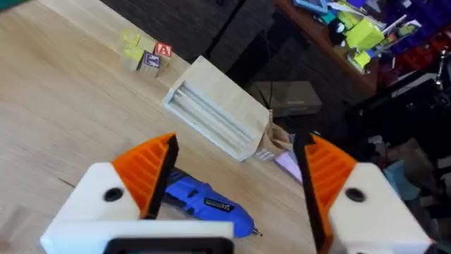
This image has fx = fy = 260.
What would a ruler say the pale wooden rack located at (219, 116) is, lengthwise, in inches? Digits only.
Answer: 7.4
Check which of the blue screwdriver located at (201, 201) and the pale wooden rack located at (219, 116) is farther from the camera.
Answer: pale wooden rack
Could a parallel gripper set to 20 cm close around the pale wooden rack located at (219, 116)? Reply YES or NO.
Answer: YES
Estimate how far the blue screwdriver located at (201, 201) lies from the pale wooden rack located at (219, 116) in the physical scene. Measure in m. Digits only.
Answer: 0.164
